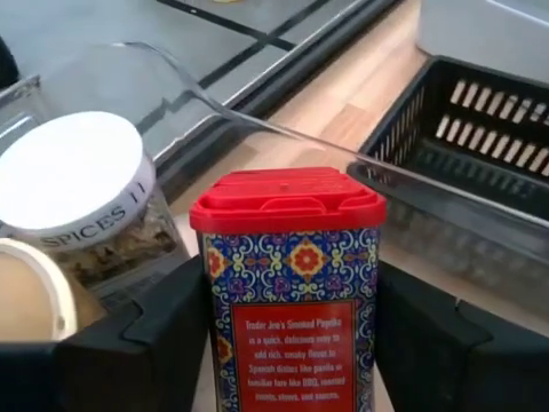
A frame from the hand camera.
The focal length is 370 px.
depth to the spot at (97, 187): 0.095 meters
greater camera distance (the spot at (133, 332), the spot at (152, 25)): the spot at (152, 25)
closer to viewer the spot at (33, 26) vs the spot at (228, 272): the spot at (228, 272)
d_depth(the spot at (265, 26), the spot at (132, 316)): 1.926 meters
